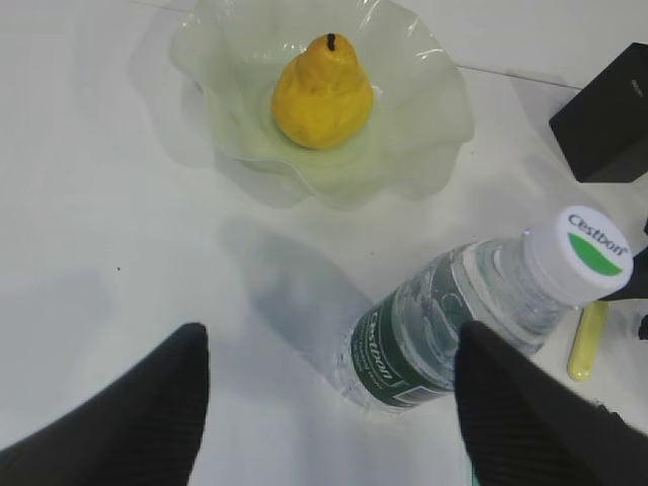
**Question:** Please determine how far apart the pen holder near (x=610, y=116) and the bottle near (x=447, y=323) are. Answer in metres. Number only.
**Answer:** 0.328

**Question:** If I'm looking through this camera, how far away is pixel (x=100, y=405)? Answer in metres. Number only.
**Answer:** 0.082

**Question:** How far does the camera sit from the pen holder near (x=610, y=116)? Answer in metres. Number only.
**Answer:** 0.434

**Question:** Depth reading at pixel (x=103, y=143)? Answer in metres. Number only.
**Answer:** 0.326

